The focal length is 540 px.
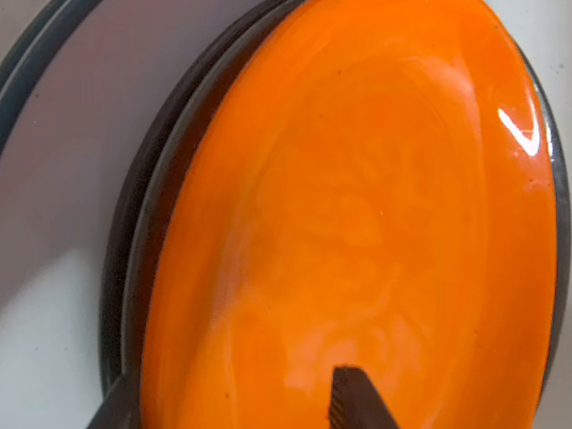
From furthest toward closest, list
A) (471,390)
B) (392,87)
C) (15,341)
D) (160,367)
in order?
(471,390)
(392,87)
(15,341)
(160,367)

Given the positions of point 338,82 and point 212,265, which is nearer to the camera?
point 212,265

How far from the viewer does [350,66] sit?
131 mm

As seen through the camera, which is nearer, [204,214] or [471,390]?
[204,214]

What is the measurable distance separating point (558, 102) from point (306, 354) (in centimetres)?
16.1

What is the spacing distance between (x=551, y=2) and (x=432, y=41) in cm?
11.3

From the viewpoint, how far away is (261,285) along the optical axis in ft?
0.429

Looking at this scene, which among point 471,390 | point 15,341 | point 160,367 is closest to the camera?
point 160,367

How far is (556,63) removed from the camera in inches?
8.97

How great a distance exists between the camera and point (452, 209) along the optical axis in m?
0.167

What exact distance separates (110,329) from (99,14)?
0.224 ft

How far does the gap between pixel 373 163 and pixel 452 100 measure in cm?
3.1

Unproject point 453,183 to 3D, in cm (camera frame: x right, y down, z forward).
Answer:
(4.9, -1.0, 16.5)

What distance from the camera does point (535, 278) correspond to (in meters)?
0.183

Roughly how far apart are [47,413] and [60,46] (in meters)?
0.079

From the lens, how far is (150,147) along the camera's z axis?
12.5cm

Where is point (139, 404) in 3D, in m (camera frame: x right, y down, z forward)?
(-0.024, 0.027, 0.090)

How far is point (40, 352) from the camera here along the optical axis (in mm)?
127

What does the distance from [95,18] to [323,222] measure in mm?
72

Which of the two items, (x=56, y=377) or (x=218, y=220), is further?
(x=56, y=377)

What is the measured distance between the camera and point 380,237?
153 millimetres

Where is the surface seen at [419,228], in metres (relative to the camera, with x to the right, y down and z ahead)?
(0.037, 0.002, 0.161)

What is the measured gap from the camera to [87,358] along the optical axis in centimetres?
13.5
